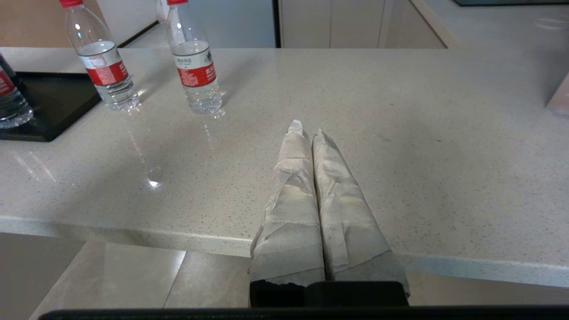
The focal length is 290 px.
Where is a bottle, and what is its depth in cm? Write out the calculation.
Pixel: (94, 45)
Opposite edges: (82, 61), (114, 43)
Size in the image = sqrt((114 - 82)^2 + (61 - 43)^2) = 37 px
Actual size ≈ 6.3 cm
Depth = focal length * actual size / size in the image = 290 * 6.3 / 37 = 49.4 cm
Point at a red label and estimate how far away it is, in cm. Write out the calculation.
Pixel: (198, 77)
Opposite edges: (180, 78), (215, 73)
Size in the image = sqrt((215 - 180)^2 + (78 - 73)^2) = 35 px
Actual size ≈ 5.9 cm
Depth = focal length * actual size / size in the image = 290 * 5.9 / 35 = 48.9 cm
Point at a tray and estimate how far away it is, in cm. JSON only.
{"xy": [60, 94], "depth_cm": 62.3}
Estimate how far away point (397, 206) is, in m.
0.356
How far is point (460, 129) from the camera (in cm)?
46.5
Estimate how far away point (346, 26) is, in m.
1.822
